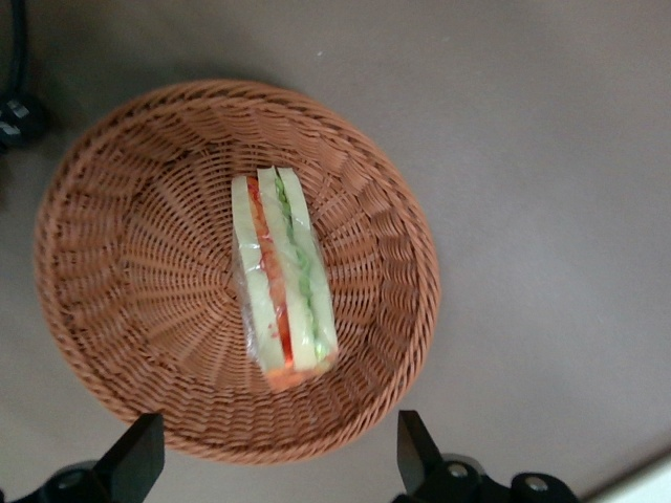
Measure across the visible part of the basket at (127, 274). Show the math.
True span ≈ 28.2 cm
Edges: (59, 169), (416, 374)
Span in the image = √((416 − 59)² + (374 − 169)²) = 412 px
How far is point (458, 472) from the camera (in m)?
0.104
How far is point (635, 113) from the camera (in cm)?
29.8
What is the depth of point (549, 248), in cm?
32.5
